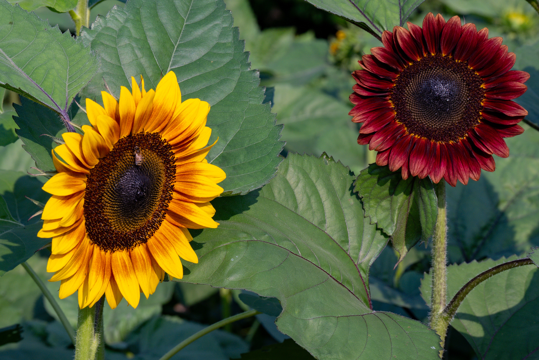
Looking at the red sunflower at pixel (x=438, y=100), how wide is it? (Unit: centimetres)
11.9 cm
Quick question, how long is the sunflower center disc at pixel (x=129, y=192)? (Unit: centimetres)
7.9 cm
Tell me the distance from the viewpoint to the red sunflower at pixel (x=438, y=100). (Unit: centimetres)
48.1 cm
